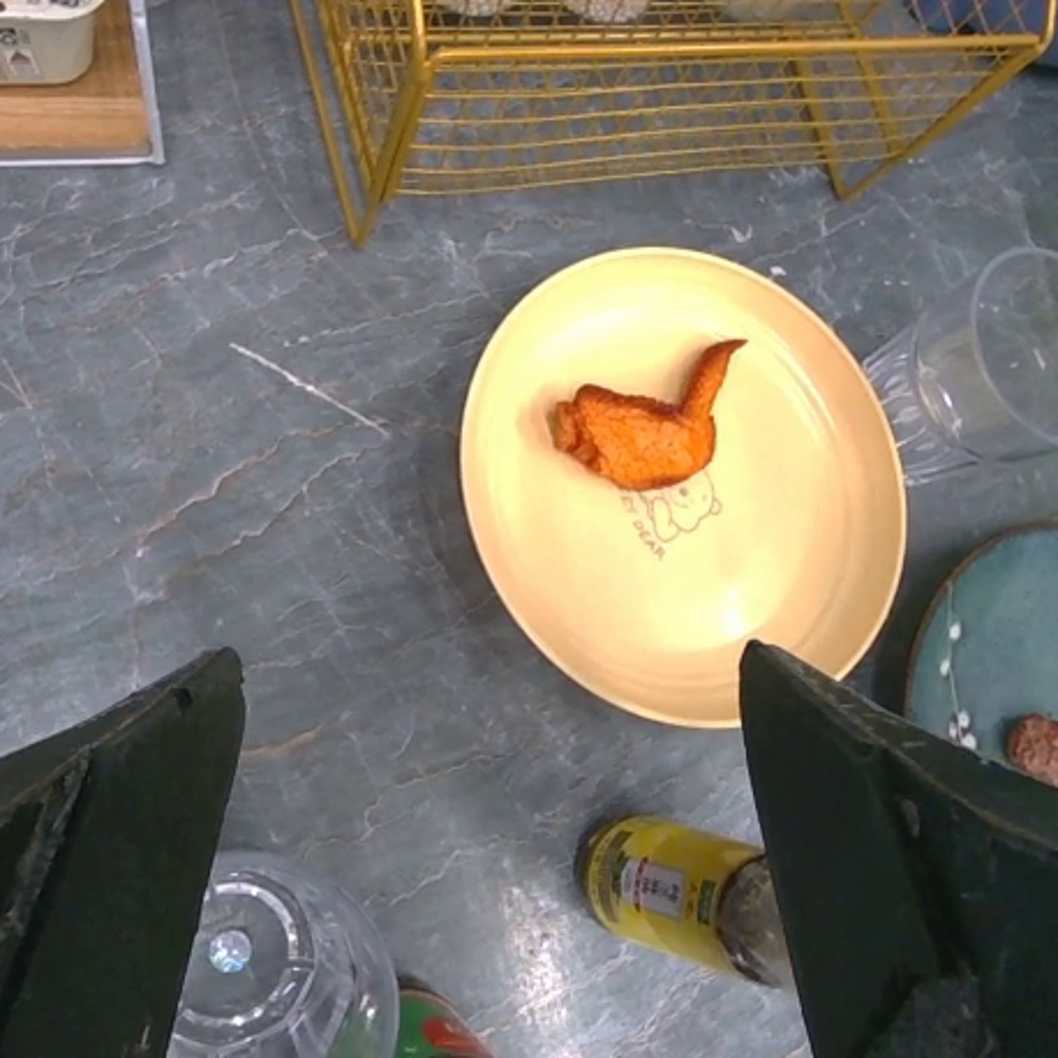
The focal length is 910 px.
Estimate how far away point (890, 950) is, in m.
0.093
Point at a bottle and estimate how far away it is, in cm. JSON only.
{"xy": [684, 890], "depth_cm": 27.0}
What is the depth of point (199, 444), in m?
0.335
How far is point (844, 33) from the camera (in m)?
0.476
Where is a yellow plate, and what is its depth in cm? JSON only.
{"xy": [643, 590], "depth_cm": 37.1}
